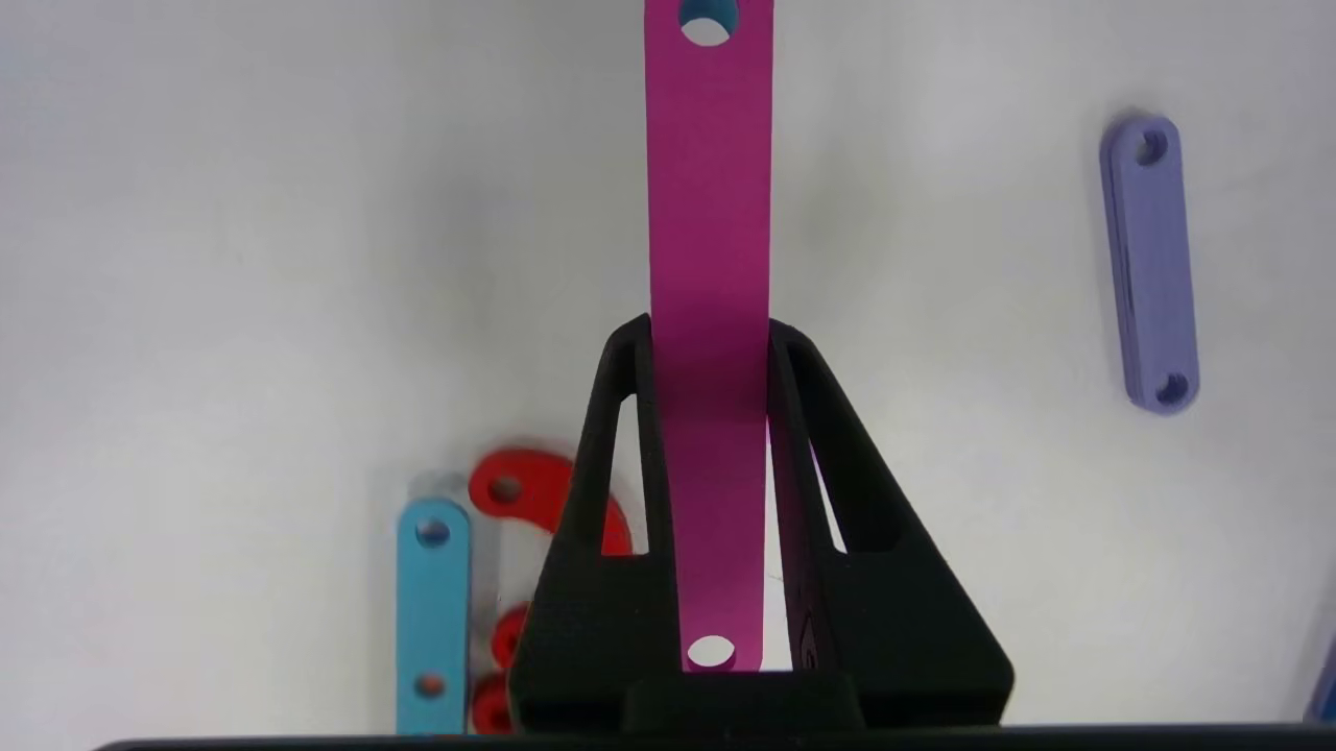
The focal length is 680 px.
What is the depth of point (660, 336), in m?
0.12
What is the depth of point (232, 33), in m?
0.17
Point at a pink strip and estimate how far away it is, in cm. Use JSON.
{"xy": [707, 81], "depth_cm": 10.5}
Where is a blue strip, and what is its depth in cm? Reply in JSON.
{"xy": [433, 523], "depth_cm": 19.5}
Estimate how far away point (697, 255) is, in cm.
11.3
